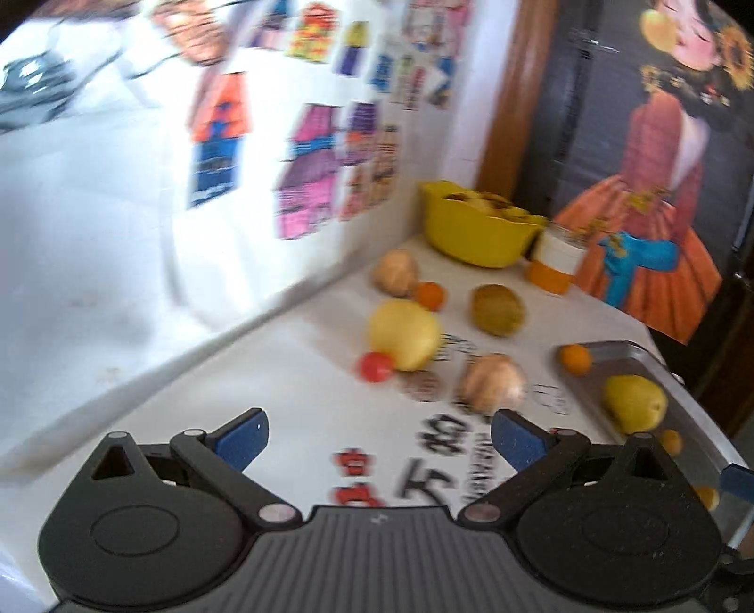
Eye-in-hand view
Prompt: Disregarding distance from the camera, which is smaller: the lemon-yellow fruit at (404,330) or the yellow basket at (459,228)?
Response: lemon-yellow fruit

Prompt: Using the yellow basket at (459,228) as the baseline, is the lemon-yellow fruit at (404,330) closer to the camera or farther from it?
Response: closer

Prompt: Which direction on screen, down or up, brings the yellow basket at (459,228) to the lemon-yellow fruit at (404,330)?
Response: down

